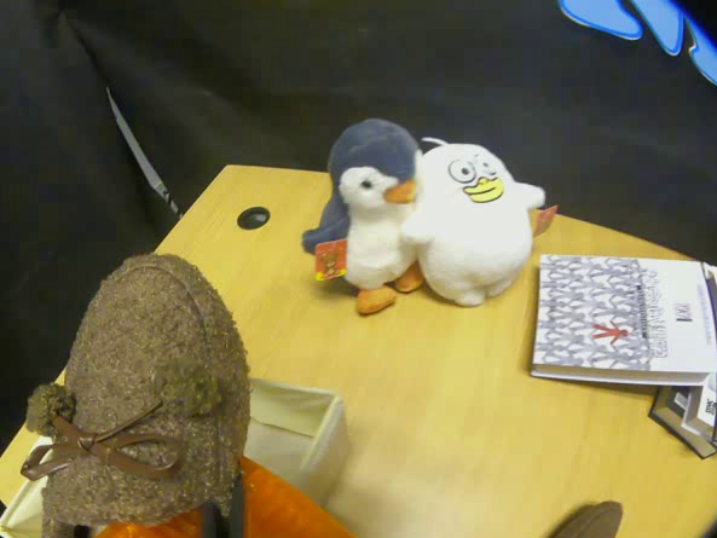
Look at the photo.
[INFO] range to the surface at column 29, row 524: 0.17 meters
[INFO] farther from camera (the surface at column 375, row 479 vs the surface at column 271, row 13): the surface at column 271, row 13
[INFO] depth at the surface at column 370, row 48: 0.48 meters
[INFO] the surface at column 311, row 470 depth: 0.22 meters
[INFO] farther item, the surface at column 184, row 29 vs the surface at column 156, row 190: the surface at column 156, row 190
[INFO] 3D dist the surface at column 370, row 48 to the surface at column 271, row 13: 0.16 meters
